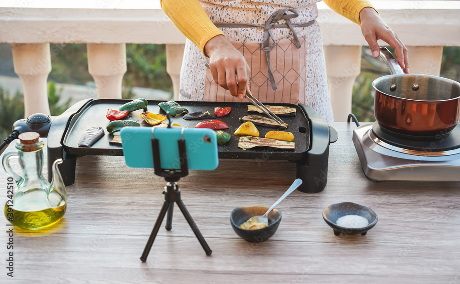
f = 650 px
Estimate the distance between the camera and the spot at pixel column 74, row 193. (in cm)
127
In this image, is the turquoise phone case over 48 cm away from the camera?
Yes
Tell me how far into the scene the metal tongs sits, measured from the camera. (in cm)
144
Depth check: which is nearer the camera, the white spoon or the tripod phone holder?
tripod phone holder
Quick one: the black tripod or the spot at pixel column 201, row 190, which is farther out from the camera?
spot at pixel column 201, row 190
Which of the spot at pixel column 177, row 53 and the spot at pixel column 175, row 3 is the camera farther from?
spot at pixel column 177, row 53
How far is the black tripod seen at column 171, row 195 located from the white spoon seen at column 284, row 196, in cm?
25
